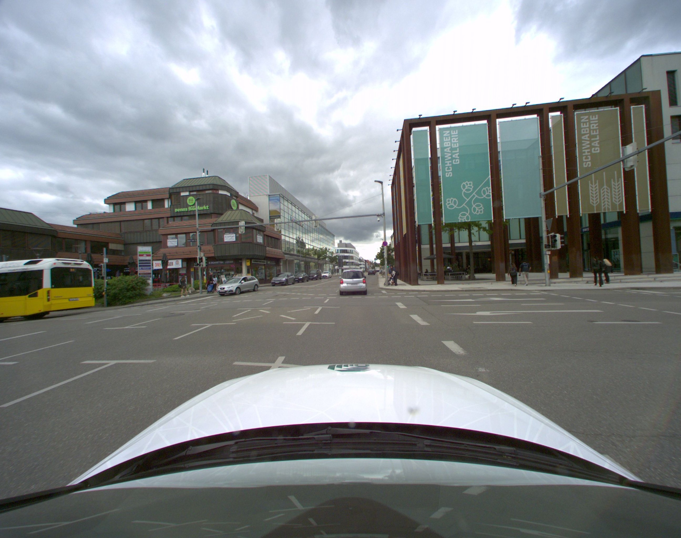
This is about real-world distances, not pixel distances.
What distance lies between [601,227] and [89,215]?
65.1 metres

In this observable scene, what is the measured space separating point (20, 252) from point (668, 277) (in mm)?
55866

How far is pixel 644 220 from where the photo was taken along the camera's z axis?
20.3m

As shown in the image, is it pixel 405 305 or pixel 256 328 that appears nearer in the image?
pixel 256 328

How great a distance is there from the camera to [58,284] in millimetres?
13984

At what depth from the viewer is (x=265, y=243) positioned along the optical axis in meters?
36.0

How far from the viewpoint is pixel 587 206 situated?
18.3 m

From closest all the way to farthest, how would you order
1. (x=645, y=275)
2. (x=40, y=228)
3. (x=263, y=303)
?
(x=263, y=303) → (x=645, y=275) → (x=40, y=228)

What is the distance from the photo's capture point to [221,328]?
717 centimetres

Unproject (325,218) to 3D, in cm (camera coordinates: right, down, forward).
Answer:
(-161, -396, 2104)

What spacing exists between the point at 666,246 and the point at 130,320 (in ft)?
104

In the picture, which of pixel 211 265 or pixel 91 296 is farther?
pixel 211 265

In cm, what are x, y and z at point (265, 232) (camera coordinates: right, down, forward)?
(-1116, -485, 3558)

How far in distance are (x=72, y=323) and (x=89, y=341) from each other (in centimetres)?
667

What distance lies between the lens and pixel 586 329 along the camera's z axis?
5894 millimetres

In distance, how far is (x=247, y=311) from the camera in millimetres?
10333

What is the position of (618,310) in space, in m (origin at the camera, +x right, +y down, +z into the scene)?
(8.62, 1.33, 8.03)

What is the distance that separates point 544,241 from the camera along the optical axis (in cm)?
1592

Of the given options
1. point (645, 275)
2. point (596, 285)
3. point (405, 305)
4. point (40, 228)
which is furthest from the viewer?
point (40, 228)

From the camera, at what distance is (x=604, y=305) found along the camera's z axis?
8853 millimetres

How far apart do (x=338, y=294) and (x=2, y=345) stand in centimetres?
1246

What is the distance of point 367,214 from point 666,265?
69.0ft

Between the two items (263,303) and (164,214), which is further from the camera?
(164,214)
